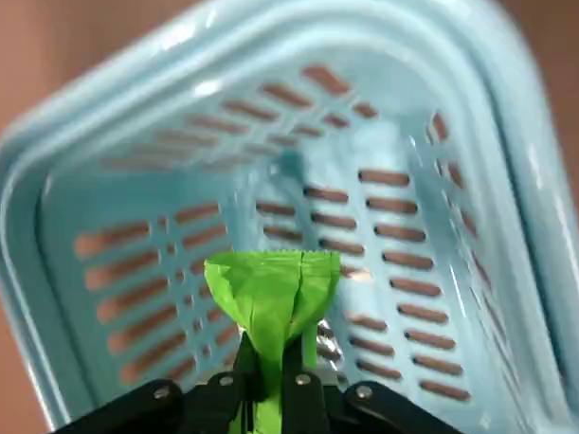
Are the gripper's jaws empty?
No, they're holding something
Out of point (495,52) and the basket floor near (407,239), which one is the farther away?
basket floor near (407,239)
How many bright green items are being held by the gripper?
The gripper is holding one bright green item.
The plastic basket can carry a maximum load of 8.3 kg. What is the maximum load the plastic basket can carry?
The plastic basket can carry a maximum load of 8.3 kg.
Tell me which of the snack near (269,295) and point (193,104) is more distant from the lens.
point (193,104)
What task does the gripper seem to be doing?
Moving a packet over a basket
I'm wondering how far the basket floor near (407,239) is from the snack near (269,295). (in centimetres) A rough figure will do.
17
